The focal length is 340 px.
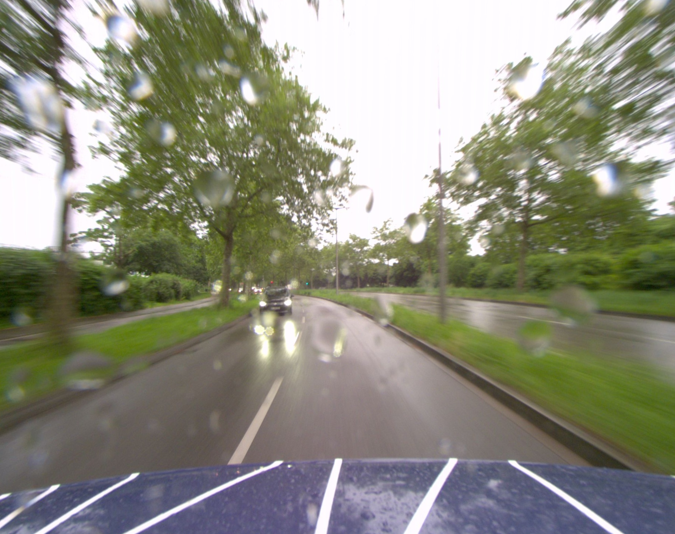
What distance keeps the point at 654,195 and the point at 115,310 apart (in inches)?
1258

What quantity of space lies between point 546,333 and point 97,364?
36.0ft

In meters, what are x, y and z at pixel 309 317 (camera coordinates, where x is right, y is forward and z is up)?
(-1.48, 17.90, -2.69)

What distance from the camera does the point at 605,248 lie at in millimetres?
33439

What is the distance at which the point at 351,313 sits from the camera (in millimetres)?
18161

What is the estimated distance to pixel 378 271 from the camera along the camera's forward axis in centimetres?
7895

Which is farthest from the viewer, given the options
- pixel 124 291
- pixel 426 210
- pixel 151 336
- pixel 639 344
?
pixel 426 210

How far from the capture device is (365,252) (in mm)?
70612

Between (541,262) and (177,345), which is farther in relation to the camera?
(541,262)

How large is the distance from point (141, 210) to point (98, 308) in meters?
6.51

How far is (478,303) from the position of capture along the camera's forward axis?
20.6 meters

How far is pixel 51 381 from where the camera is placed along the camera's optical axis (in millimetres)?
5580

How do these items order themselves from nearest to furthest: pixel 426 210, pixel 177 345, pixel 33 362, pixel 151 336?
pixel 33 362, pixel 177 345, pixel 151 336, pixel 426 210

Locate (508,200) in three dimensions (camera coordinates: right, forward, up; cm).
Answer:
(1083, 2180, 413)

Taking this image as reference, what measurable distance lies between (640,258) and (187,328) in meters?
28.5

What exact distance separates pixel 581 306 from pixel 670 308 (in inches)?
148

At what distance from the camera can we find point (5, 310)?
1392cm

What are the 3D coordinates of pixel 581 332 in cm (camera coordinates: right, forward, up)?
(672, 922, -181)

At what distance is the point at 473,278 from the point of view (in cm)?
4205

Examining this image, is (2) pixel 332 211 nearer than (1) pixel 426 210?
Yes

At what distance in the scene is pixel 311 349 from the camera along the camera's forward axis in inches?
342

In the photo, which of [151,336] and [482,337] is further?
[151,336]

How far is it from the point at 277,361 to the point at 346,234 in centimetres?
6736
